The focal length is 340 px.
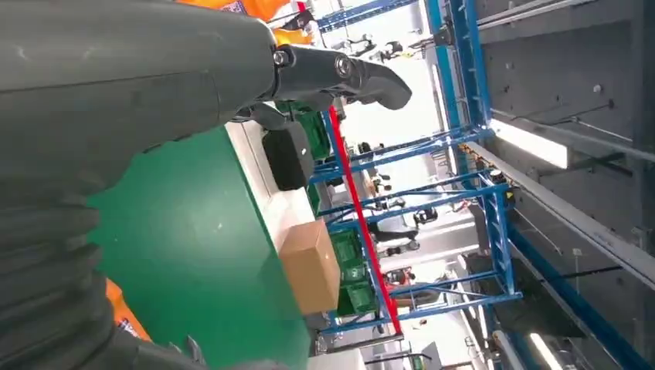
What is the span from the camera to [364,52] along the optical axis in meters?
3.206

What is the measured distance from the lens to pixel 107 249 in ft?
1.339
